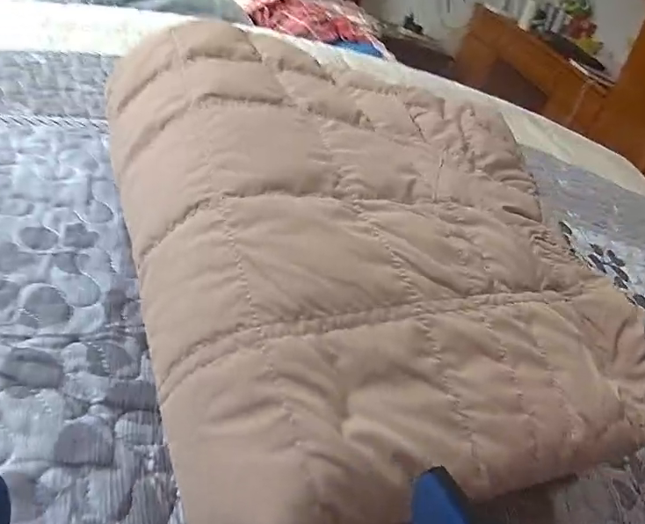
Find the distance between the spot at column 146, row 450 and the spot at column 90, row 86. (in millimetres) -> 329
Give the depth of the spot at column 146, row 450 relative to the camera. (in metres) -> 0.19
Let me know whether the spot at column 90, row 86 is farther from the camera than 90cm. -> no
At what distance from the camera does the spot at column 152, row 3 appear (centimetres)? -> 82
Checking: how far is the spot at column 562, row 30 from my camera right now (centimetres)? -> 282
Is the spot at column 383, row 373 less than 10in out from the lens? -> yes
